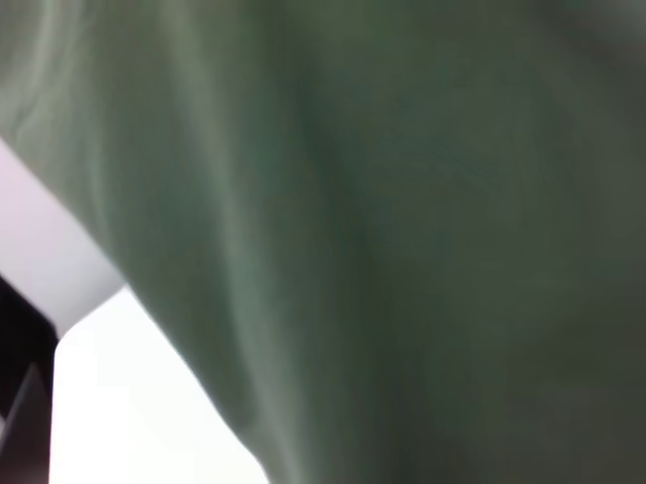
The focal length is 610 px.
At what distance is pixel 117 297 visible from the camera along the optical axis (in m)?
0.650

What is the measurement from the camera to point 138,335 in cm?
56.0

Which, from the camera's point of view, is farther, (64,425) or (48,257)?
(48,257)

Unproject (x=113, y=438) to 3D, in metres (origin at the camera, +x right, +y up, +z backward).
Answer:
(-0.158, -0.142, -0.454)

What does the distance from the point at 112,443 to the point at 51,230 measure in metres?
0.285

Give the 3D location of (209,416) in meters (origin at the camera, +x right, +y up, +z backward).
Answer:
(-0.079, -0.114, -0.408)

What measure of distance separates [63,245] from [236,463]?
392 mm

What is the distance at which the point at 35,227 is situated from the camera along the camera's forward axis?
0.639m

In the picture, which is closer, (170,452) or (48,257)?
(170,452)

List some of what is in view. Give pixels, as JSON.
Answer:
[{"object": "shirt", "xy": [404, 223]}]

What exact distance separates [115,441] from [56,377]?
6.71 inches

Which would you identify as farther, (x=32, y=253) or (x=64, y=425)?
(x=32, y=253)

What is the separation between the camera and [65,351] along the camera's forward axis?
0.621m

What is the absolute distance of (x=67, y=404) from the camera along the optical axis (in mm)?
534

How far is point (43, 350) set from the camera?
2.228 ft

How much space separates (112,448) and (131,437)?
18mm

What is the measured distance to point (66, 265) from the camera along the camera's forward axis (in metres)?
0.662

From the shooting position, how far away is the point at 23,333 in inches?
26.58
